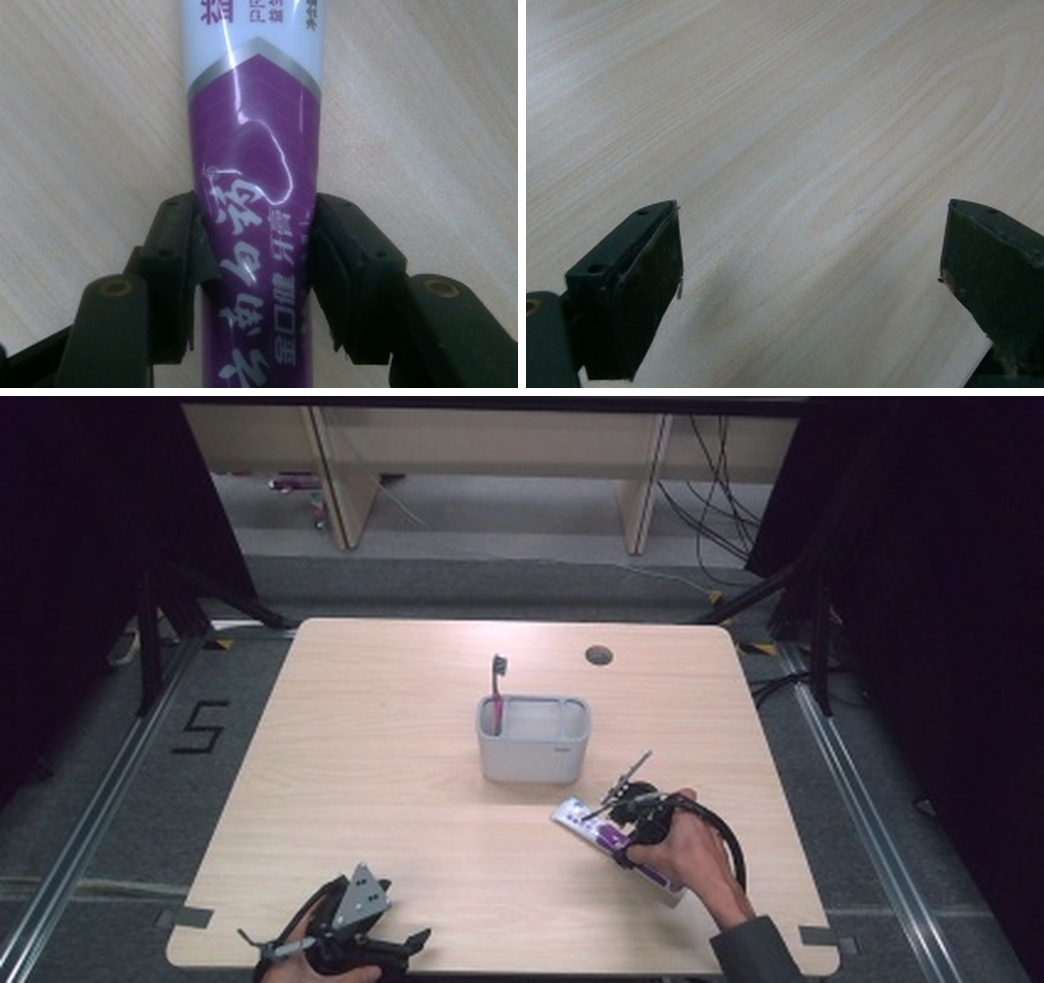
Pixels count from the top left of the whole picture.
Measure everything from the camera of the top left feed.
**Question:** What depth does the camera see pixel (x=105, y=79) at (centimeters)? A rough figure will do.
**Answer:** About 11 centimeters

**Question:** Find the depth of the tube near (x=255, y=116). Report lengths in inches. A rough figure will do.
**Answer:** About 3 inches

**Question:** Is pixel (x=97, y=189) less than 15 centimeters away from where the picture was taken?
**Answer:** Yes

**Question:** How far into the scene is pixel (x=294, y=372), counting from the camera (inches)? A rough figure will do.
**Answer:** About 3 inches

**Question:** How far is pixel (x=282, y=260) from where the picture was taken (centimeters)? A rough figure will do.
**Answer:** About 8 centimeters

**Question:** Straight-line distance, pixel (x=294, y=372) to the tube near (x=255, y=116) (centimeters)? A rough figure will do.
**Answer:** About 6 centimeters

